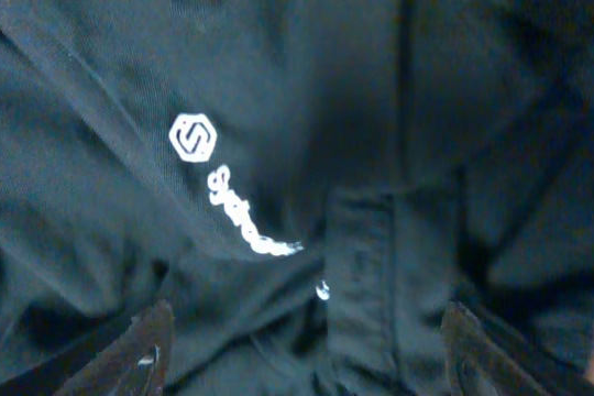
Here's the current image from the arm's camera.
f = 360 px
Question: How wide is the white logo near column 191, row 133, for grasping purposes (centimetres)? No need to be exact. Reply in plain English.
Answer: Edge to edge, the white logo near column 191, row 133 spans 2 cm.

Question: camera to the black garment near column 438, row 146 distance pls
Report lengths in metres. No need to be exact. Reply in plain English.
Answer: From the lens, the black garment near column 438, row 146 is about 0.16 m away.

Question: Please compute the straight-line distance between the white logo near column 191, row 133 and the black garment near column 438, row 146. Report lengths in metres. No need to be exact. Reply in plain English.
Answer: Straight-line distance, the white logo near column 191, row 133 to the black garment near column 438, row 146: 0.11 m.

